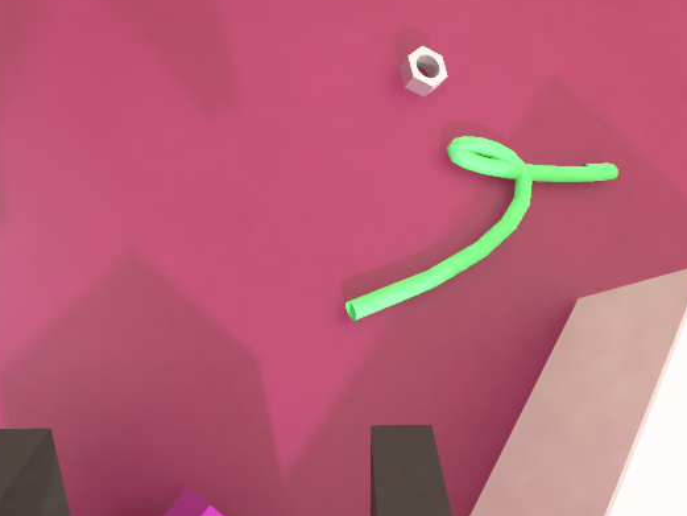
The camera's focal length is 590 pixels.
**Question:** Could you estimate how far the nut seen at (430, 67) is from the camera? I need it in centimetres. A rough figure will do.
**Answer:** I'd estimate 25 cm.

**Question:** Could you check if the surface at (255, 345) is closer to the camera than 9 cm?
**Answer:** No.

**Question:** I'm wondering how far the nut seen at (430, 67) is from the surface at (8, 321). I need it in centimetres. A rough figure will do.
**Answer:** Just about 18 cm.

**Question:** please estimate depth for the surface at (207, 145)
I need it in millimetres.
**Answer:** Somewhere near 206 mm.

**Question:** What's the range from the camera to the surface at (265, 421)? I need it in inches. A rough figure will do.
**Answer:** Estimated at 7 in.

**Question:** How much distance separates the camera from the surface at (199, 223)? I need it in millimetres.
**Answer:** I'd say 198 mm.

